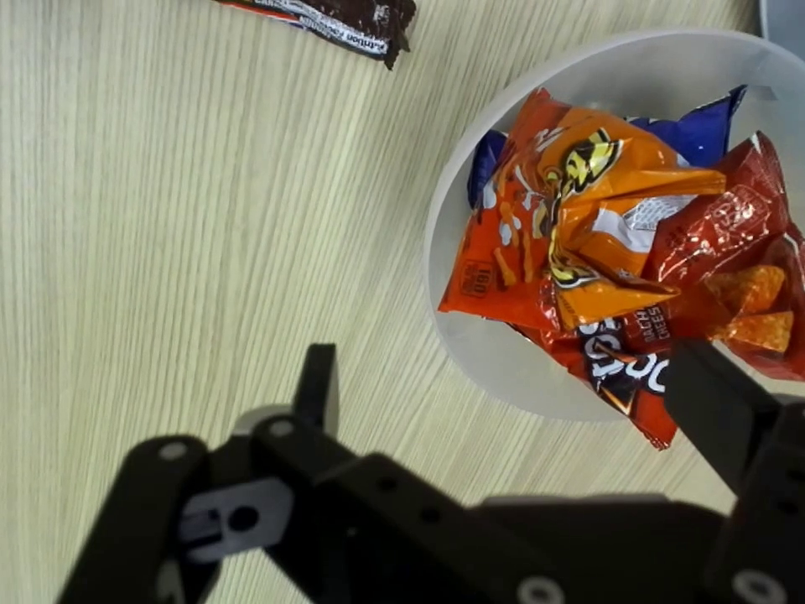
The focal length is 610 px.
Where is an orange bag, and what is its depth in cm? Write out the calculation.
Location: (589, 181)
Edges: (540, 328), (631, 125)
Size in the image = √((631 − 540)² + (328 − 125)²) = 222 px
Actual size ≈ 9.1 cm
Depth = focal length × actual size ÷ size in the image = 610 × 9.1 ÷ 222 = 25.0 cm
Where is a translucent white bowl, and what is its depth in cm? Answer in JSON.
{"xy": [648, 74], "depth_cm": 29.4}
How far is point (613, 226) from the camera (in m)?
0.256
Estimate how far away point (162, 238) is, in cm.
36.6
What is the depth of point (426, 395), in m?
0.434
